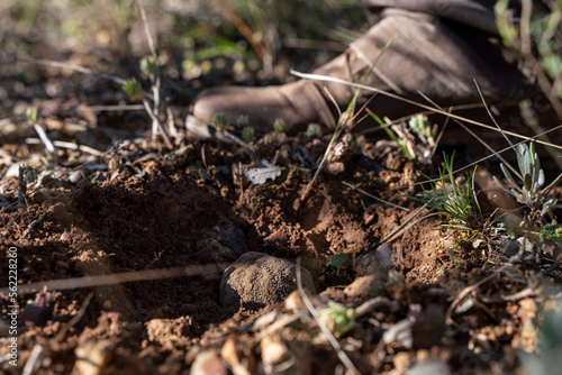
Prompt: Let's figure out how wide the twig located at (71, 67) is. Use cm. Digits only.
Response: 0.5

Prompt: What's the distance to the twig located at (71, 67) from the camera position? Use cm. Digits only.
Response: 59.6

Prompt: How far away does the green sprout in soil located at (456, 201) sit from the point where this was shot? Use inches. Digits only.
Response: 18.4

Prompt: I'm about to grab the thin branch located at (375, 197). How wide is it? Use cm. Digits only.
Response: 0.2

